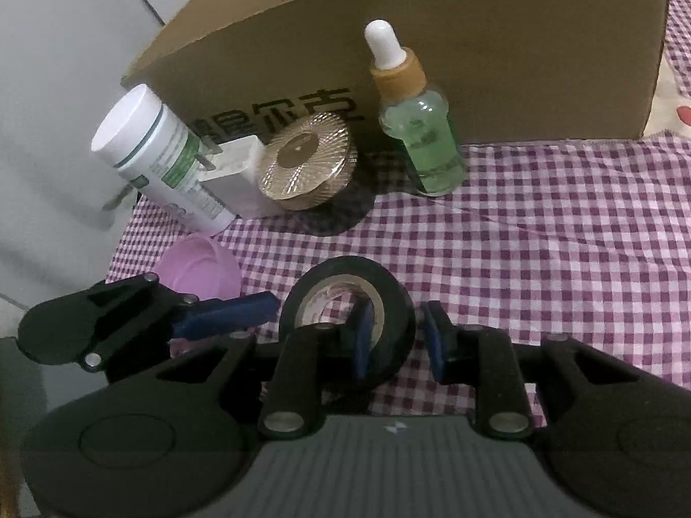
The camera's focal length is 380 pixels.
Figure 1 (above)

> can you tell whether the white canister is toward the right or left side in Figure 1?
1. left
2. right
1
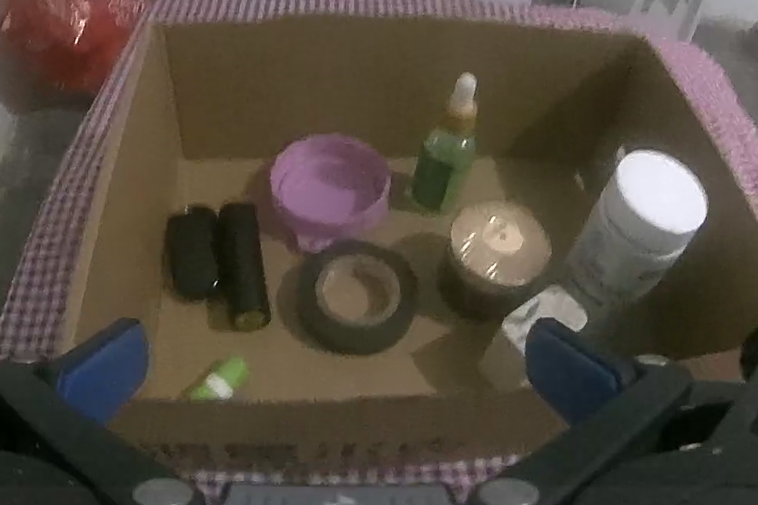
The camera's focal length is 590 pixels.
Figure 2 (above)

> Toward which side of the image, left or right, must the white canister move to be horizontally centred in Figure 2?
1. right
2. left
2
